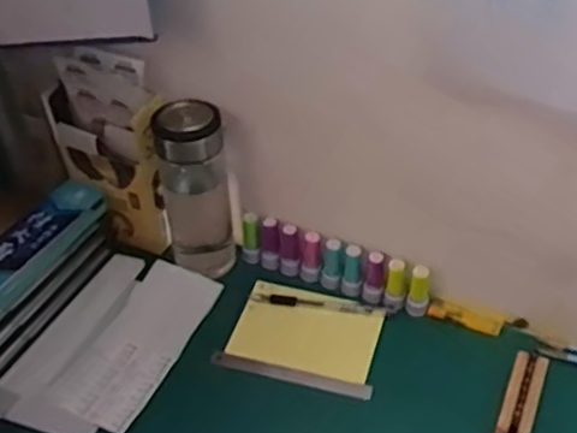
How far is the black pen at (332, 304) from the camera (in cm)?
79.7
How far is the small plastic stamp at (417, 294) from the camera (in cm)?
77.5
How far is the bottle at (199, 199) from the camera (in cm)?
78.3
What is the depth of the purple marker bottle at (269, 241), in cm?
82.0
